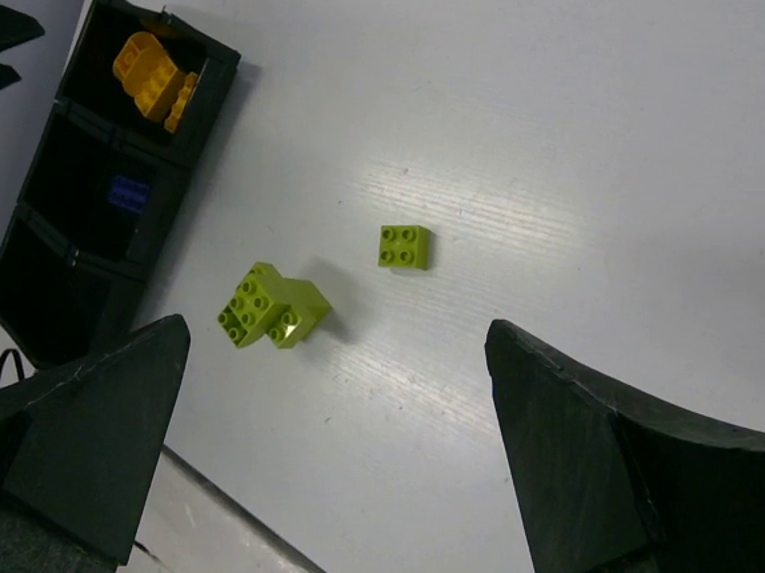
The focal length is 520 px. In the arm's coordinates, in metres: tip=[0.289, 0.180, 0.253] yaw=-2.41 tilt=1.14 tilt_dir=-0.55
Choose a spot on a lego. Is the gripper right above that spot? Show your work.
Lego: pixel (403, 248)
Where the gripper would land: (535, 347)
Offset right in the picture ~ -0.087 m
Offset up in the picture ~ 0.073 m
Picture right, in the arm's axes = (cos(yaw), sin(yaw)) = (cos(-2.41), sin(-2.41)) = (-0.744, -0.668)
Picture up, in the arm's axes = (-sin(yaw), cos(yaw)) = (0.668, -0.744)
Move = offset right * picture right + offset up * picture up = -0.087 * (-0.744, -0.668) + 0.073 * (0.668, -0.744) = (0.113, 0.004) m
Target = tip + move = (0.289, 0.180) + (0.113, 0.004) = (0.402, 0.184) m
Distance to move = sqrt(0.113**2 + 0.004**2) = 0.113 m
Lined up (within 0.02 m)? 0.113 >= 0.02, so no
